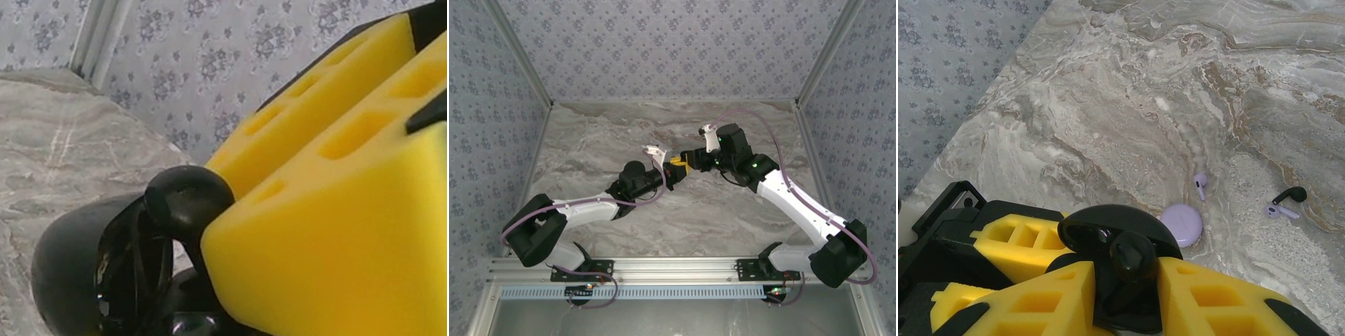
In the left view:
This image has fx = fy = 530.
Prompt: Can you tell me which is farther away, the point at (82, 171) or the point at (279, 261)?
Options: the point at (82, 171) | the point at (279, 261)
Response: the point at (82, 171)

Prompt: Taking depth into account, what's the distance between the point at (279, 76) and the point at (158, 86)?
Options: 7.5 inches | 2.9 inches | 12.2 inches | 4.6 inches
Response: 7.5 inches

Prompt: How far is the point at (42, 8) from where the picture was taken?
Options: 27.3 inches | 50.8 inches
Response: 27.3 inches

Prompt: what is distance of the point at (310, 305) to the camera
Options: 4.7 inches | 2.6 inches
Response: 2.6 inches

